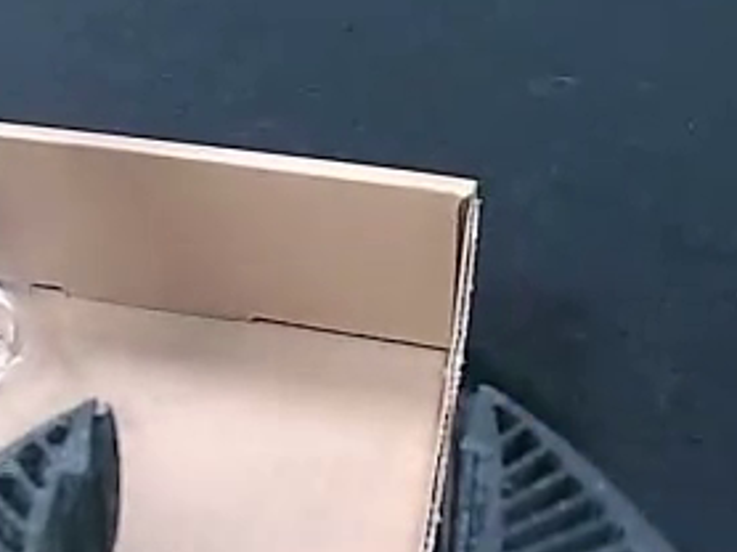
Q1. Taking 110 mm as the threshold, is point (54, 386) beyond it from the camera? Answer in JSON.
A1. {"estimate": true}

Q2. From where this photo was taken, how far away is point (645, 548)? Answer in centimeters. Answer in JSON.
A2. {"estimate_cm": 10.8}

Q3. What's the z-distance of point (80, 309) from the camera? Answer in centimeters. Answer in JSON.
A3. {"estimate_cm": 28.6}

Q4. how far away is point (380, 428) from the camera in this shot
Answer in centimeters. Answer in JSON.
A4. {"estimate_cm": 26.4}

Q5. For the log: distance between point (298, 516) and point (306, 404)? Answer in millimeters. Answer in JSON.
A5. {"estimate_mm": 27}

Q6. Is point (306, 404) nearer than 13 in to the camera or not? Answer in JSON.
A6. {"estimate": true}

